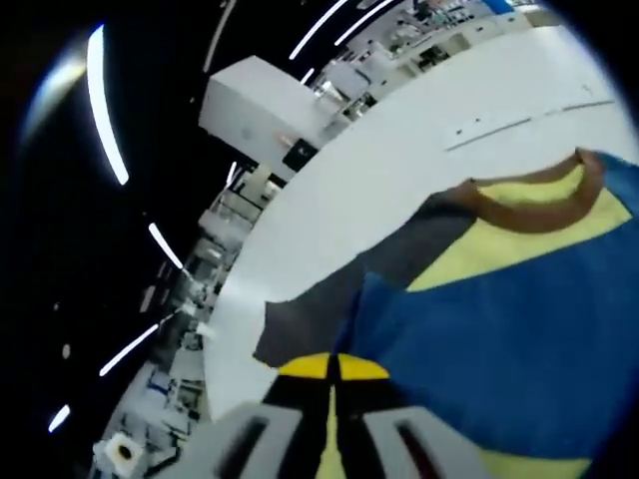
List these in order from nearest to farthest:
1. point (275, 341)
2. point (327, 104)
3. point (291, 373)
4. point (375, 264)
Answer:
1. point (291, 373)
2. point (375, 264)
3. point (275, 341)
4. point (327, 104)

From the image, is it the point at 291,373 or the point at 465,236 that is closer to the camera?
the point at 291,373

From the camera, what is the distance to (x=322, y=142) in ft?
7.43

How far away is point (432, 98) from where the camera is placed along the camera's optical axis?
0.30 metres

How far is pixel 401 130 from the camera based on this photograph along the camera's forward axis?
1.102 feet

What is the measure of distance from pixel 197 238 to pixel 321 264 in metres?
5.91

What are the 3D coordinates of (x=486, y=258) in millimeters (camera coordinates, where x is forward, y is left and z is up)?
(108, -102, -3)

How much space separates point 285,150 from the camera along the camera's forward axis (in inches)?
97.58

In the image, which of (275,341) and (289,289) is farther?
(289,289)

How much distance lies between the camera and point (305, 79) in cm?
400.0

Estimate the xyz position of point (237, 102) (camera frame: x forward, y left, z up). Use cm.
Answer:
(193.8, 116.9, 193.3)

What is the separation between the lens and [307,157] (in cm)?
220.4

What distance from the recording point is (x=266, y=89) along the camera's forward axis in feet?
6.41

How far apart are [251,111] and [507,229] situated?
2.85 meters

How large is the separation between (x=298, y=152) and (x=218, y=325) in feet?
6.64

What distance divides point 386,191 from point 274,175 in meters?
3.17

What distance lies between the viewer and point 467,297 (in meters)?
0.10

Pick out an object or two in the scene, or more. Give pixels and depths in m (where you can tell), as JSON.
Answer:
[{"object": "brown-trimmed neckline", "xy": [533, 200]}, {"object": "white counter", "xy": [398, 159], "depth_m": 0.287}, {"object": "blue fabric", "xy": [500, 349]}, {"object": "grey sleeve", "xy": [339, 288], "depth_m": 0.234}]
